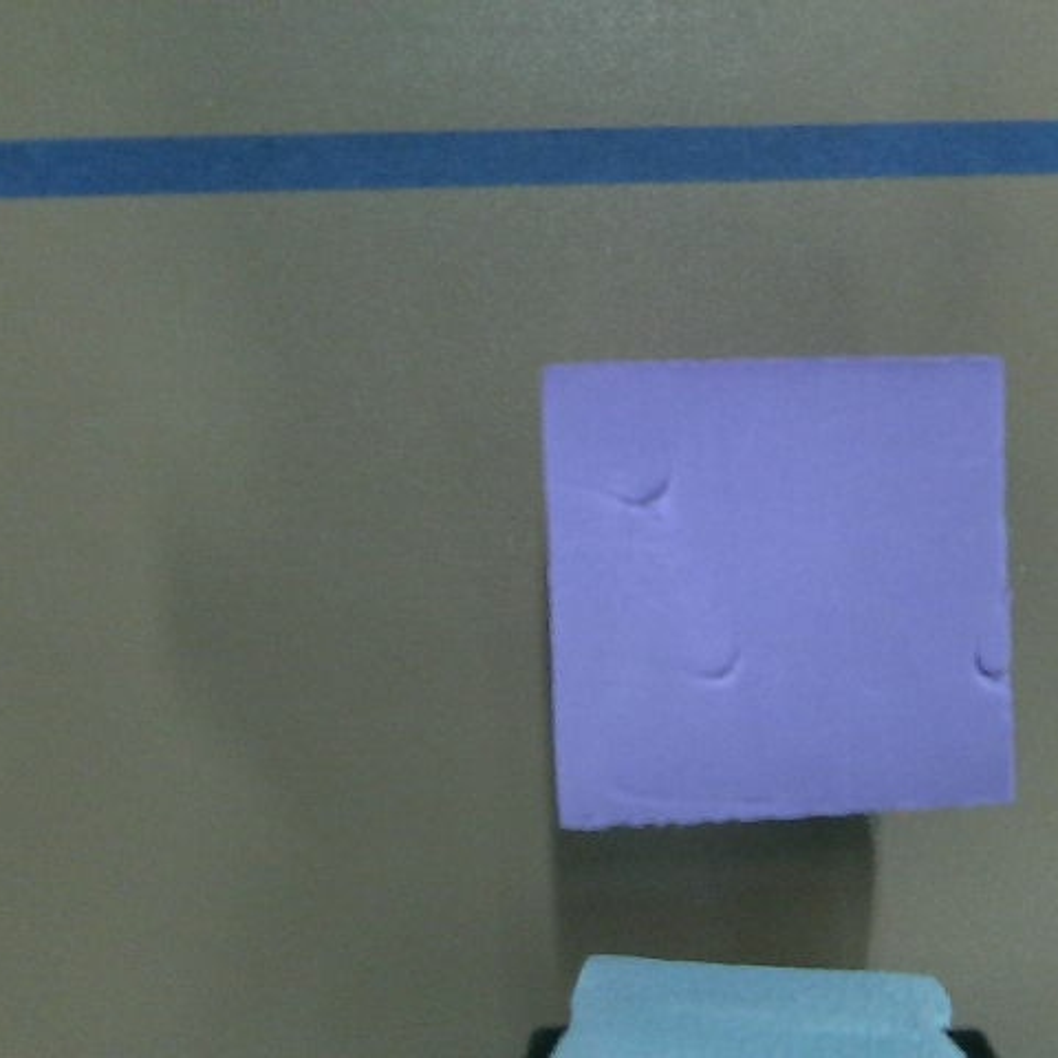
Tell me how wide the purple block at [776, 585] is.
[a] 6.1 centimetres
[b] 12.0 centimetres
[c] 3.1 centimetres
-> a
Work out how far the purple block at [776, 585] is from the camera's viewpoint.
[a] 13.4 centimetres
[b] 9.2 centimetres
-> a
